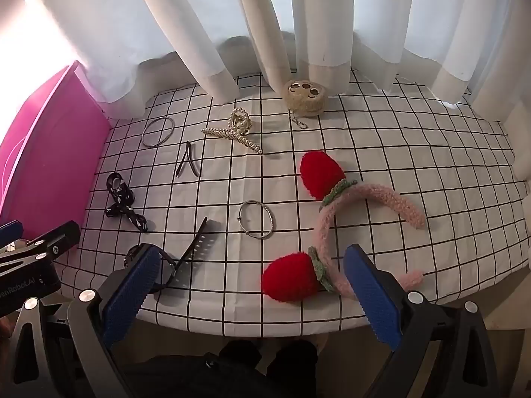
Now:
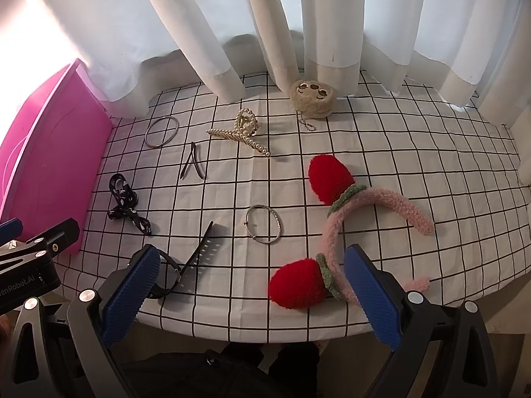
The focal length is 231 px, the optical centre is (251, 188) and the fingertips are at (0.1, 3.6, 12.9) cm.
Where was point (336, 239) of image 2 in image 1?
[327, 232]
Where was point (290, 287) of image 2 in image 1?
[282, 281]
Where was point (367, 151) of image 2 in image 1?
[358, 147]
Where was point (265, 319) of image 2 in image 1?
[259, 313]
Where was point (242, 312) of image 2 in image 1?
[236, 305]
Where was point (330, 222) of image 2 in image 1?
[322, 216]
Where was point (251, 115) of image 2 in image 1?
[244, 114]
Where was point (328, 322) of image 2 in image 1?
[321, 315]
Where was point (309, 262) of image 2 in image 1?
[301, 256]
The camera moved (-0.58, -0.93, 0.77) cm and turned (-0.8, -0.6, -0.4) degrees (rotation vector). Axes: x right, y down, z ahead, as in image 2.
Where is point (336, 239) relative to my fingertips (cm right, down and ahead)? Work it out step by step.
In image 1: (327, 232)
Lens distortion: small
Without the rotation = (327, 232) rotated by (0.8, 0.6, 0.4) degrees = (329, 229)
Parallax in y = 229 - 239 = -10 px
Pixels from centre = 229 - 188 = 41 px
Depth = (focal length * move down - pixels from centre * move ahead) / parallax = (231 * (-0.93) - 41 * 0.77) / (-10) = (-214.83 - 31.57) / (-10) = -246.4 / (-10) = 24.6 cm
Right of the camera ≈ 9.7 cm
Down from the camera ≈ 5.8 cm
Offset = (right, down, depth) - fingertips = (9.7, 5.8, 24.6) - (0.1, 3.6, 12.9) = (9.6, 2.2, 11.7) cm
Would the fingertips close on that exact spot? no
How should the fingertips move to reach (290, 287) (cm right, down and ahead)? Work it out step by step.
In image 1: (282, 281)
Lens distortion: too large to triangulate
Depth by eye ≈ 22.9 cm
Right of the camera ≈ 4.1 cm
Down from the camera ≈ 10.6 cm
Offset = (right, down, depth) - fingertips = (4.1, 10.6, 22.9) - (0.1, 3.6, 12.9) = (4.0, 7.0, 10.0) cm
Would the fingertips close on that exact spot? no
